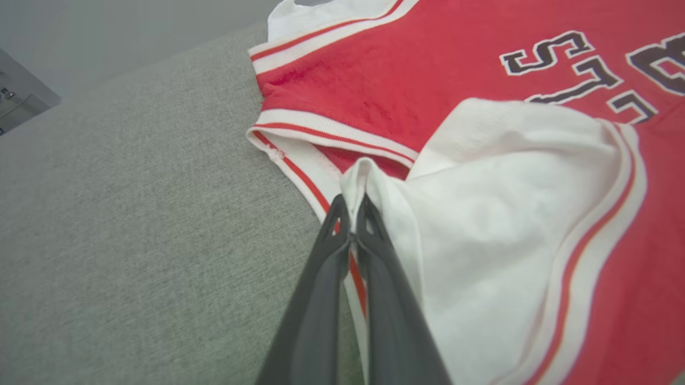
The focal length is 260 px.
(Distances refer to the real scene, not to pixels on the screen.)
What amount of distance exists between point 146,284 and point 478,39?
24.1 cm

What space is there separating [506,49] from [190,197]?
0.703 feet

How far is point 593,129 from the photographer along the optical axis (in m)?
0.11

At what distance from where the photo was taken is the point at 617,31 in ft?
0.56

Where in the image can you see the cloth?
(358, 176)

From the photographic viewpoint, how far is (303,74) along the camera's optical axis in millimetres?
168

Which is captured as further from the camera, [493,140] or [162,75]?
[162,75]

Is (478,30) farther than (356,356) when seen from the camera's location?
Yes

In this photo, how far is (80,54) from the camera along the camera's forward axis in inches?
15.25

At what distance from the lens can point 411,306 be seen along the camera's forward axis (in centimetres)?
6.1

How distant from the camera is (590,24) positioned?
0.18 m

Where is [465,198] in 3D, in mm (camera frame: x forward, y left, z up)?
(102, -48, -6)

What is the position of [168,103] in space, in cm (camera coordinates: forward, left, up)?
(18.8, 12.8, 5.9)

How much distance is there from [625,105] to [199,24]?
0.53 meters

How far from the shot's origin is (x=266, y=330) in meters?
0.10

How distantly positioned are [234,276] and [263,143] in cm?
7.1

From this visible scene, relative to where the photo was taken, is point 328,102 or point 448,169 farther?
point 328,102

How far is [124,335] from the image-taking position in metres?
0.11
